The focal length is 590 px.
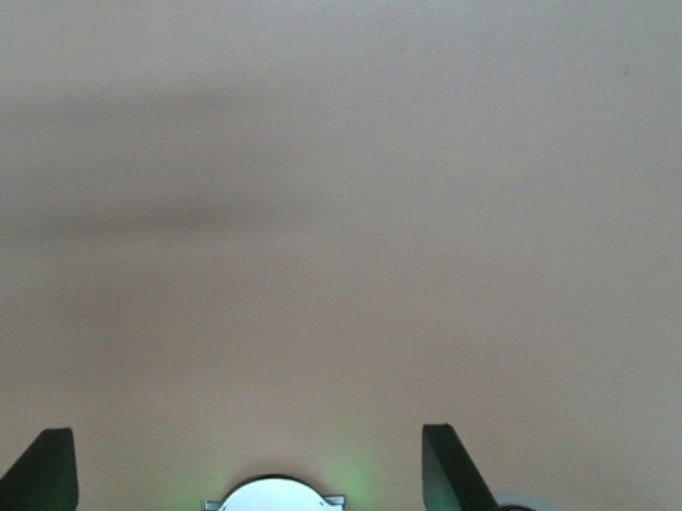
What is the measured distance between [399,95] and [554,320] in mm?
325

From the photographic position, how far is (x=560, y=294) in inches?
27.46

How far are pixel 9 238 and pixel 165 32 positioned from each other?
280 millimetres

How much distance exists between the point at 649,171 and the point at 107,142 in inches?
22.40

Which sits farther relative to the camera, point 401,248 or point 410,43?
point 401,248

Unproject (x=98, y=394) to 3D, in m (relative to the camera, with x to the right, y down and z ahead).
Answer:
(-0.292, 0.167, 0.693)

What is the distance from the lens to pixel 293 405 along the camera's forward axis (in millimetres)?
724

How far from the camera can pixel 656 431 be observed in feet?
2.59

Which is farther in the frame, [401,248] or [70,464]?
[401,248]

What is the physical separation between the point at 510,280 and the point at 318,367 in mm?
241

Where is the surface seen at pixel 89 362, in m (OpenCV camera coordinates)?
(-0.296, 0.126, 0.675)

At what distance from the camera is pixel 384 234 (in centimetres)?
64.7

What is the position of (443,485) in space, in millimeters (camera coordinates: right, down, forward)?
(22, 49, 132)

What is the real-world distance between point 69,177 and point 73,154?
1.00 inches

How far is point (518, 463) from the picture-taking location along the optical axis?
2.594ft

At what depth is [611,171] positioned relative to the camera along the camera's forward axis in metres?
0.64

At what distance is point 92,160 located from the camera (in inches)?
22.92

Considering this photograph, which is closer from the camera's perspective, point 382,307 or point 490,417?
point 382,307

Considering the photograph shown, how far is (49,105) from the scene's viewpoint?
55.6cm

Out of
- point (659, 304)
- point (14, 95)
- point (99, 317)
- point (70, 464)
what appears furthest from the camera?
point (659, 304)

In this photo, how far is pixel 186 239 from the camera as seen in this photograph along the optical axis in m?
0.63

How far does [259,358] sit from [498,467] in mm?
347

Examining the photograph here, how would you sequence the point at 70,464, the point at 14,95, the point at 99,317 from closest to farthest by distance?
the point at 70,464 < the point at 14,95 < the point at 99,317
